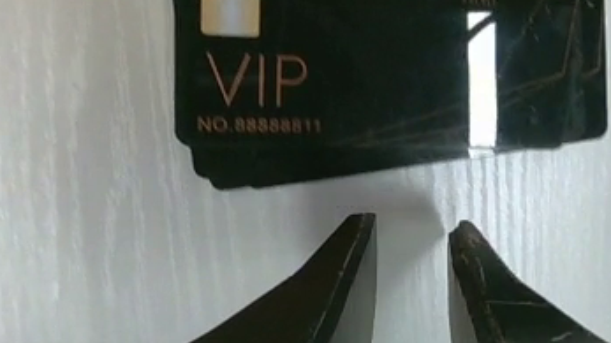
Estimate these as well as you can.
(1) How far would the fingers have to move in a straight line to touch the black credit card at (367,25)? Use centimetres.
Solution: I estimate 4.6 centimetres.
